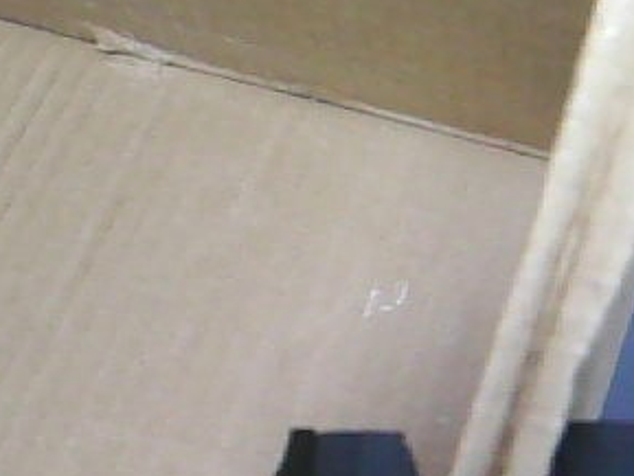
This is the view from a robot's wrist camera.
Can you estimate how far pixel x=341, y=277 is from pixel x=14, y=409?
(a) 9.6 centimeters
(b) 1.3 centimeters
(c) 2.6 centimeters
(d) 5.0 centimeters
a
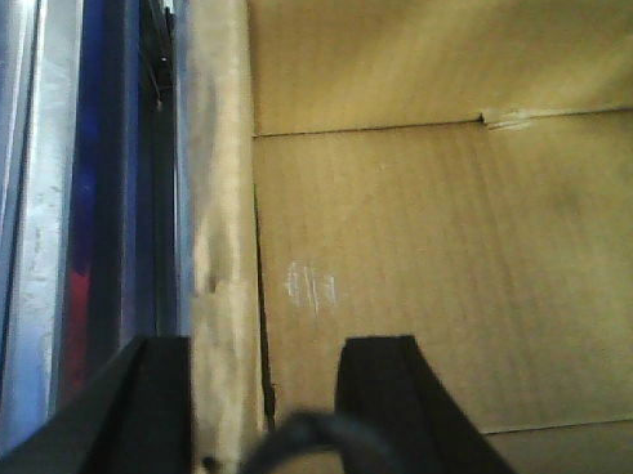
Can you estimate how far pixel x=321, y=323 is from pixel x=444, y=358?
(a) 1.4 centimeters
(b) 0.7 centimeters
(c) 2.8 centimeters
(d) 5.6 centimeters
d
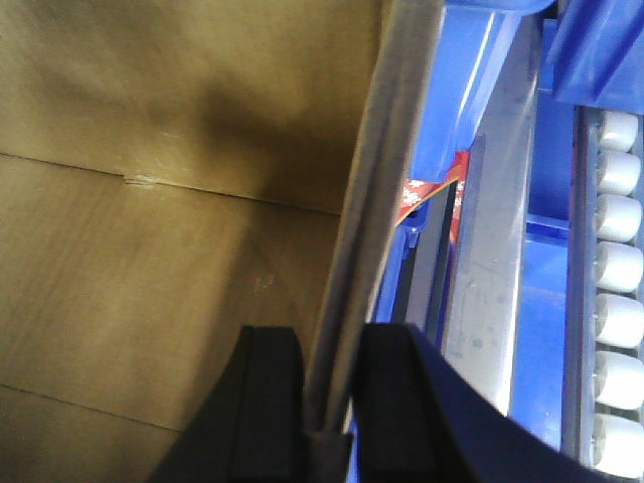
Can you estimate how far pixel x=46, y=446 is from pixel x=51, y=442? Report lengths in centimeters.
0.3 centimeters.
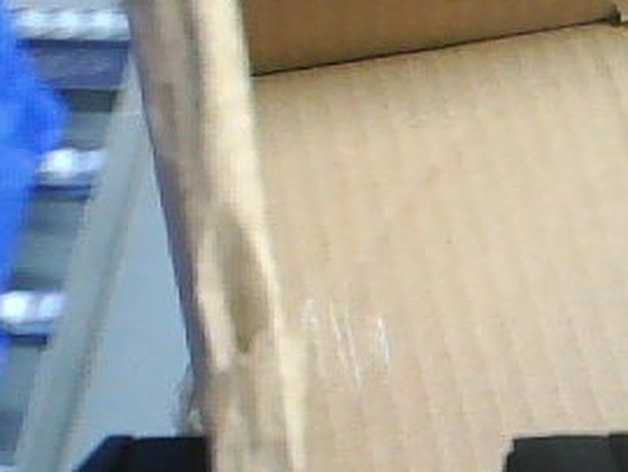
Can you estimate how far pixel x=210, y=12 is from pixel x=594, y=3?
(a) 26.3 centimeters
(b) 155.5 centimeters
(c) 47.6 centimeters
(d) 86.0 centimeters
a
